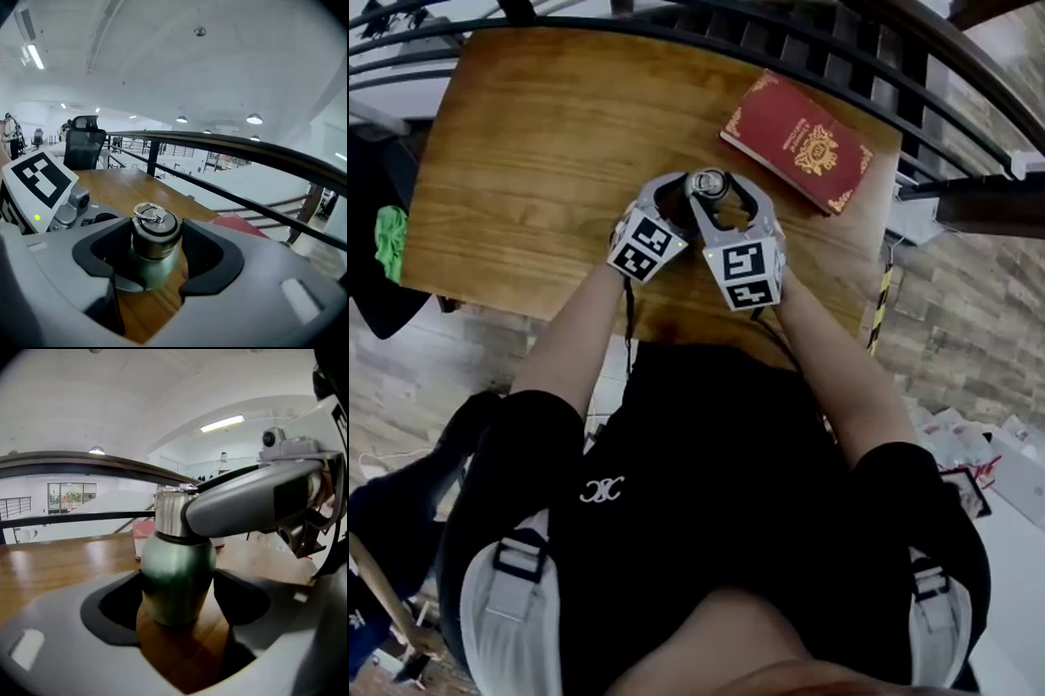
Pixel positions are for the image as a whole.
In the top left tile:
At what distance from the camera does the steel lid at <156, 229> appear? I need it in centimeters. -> 8.5 centimeters
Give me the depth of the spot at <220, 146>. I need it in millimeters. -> 405 millimeters
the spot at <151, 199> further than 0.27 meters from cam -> yes
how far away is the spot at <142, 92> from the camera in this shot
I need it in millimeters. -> 3345 millimeters
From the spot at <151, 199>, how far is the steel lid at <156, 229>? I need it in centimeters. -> 29.5 centimeters
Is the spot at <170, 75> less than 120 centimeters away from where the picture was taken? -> no
